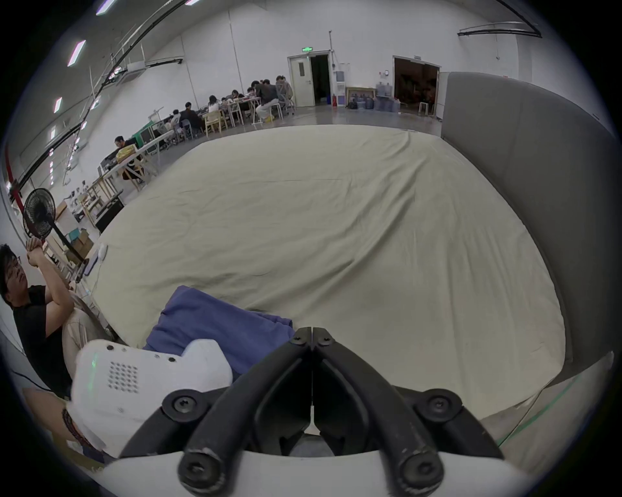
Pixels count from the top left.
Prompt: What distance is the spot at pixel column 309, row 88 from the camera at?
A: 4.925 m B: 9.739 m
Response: A

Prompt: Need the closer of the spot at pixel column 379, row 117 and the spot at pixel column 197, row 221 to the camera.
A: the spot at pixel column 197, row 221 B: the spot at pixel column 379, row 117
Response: A

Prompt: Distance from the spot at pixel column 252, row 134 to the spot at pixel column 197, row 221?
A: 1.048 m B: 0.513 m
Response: A

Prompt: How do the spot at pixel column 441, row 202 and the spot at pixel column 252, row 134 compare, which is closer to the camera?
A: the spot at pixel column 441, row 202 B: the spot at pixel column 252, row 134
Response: A

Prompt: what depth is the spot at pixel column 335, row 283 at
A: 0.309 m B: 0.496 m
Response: A

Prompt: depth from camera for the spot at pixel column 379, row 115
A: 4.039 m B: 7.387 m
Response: A

